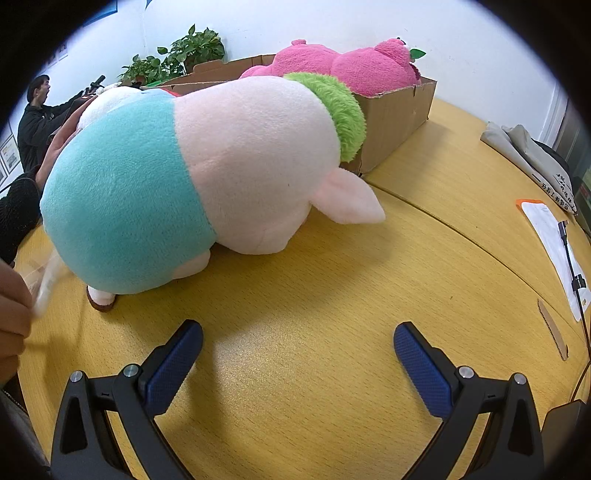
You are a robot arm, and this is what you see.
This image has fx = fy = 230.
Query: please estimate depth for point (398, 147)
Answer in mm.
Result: Maybe 249mm.
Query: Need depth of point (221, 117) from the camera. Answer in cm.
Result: Point (221, 117) sits about 8cm away.
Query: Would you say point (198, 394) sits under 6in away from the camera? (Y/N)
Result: Y.
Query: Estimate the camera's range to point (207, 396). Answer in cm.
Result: I'd say 10cm.
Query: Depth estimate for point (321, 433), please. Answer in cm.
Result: I'd say 9cm.
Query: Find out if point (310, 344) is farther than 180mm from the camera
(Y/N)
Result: N.
